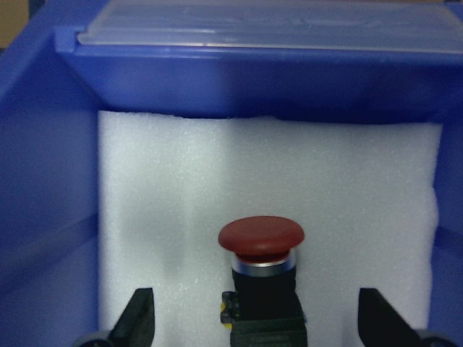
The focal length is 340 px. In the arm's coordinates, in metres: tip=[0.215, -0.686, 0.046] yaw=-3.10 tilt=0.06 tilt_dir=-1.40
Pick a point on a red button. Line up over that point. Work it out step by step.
Red button: pixel (262, 238)
Spot straight below the gripper: (259, 295)
Error right in the picture: about 0.001 m
Error up in the picture: about 0.031 m
Picture right, in the arm's axes = (cos(yaw), sin(yaw)) = (cos(-3.10), sin(-3.10)) = (-0.999, -0.042)
Picture up, in the arm's axes = (-sin(yaw), cos(yaw)) = (0.042, -0.999)
Move = error right * picture right + error up * picture up = 0.001 * (-0.999, -0.042) + 0.031 * (0.042, -0.999) = (0.000, -0.031) m
Target = tip + move = (0.215, -0.686) + (0.000, -0.031) = (0.215, -0.717) m
Distance to move = sqrt(0.000^2 + (-0.031)^2) = 0.031 m
Lined up already (within 0.02 m)? 0.031 >= 0.02, so no
